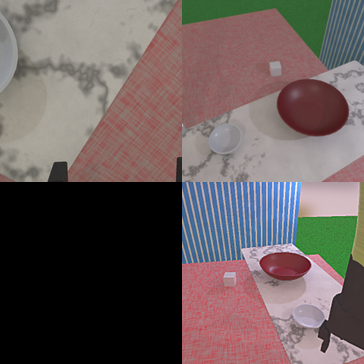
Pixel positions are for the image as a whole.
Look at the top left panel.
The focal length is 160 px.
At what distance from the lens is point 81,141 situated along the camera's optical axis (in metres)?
0.158

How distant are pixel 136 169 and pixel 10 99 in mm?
141

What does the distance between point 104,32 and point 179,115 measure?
0.361 feet

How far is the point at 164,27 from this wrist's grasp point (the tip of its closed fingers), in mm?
130

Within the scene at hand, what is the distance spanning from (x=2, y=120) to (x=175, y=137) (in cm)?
16.9

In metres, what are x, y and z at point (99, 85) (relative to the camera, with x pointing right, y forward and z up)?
(0.008, 0.153, 0.005)

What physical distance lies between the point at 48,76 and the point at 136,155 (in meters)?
0.117

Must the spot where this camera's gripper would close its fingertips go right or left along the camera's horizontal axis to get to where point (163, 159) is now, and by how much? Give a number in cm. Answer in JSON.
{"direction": "right", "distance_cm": 5.3}

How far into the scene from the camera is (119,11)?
147 mm

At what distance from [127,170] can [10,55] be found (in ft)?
0.503

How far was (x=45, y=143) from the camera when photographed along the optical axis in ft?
0.512

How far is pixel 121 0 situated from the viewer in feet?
0.477

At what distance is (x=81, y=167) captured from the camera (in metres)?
0.163

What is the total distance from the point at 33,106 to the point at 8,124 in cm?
2.9

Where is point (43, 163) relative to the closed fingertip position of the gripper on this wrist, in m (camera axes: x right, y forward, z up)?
(-0.067, 0.045, -0.014)

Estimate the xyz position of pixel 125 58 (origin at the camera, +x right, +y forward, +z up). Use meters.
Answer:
(0.032, 0.152, 0.030)

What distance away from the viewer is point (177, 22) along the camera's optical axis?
0.153m

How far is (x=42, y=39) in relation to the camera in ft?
0.474

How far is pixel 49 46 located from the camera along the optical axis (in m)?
0.146

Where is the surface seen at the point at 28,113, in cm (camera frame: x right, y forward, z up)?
(-5.8, 15.1, -2.1)

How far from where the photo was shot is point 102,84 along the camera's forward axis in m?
0.153
